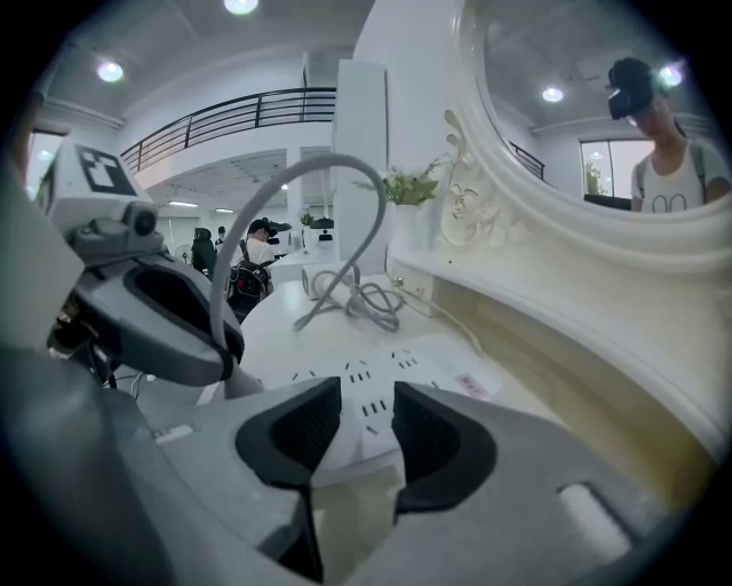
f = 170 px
I'm trying to figure out how much farther back the surface at (277, 303) is than the surface at (501, 237). Any idea? (Unit: inches) -> Approx. 4.2 inches.
Of the surface at (297, 191) and the surface at (426, 288), which one is farther from the camera? -> The surface at (297, 191).
Looking at this photo, what's the depth of the surface at (224, 343)? (Unit: inches) -> Approx. 3.0 inches.
Estimate depth: the surface at (520, 316). (Unit: inches) -> Approx. 7.4 inches.
Checking: how far is the surface at (440, 172) from my camera right now? (Unit: inches) -> Approx. 13.9 inches.
How far would I have to move to get from the surface at (501, 237) to the surface at (224, 343) in a straight line? (Unit: inches) -> Approx. 13.6 inches.
